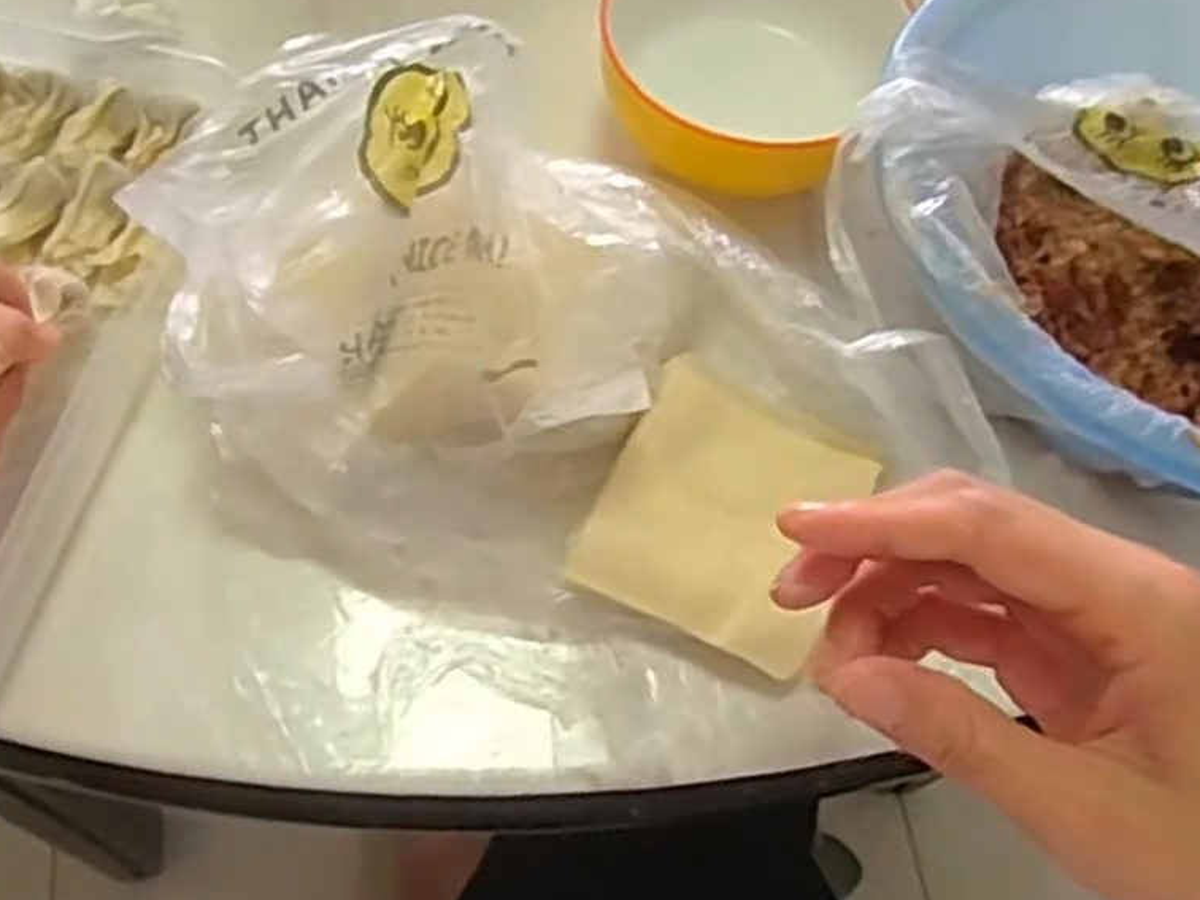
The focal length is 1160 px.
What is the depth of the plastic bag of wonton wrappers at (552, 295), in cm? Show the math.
Edge pixels: (288, 42), (906, 480)
Actual size: about 24.7 cm
Size in the image = sqrt((906 - 288)^2 + (480 - 42)^2) = 757 px
Distance from the camera = focal length * actual size / size in the image = 1160 * 24.7 / 757 = 37.8 cm
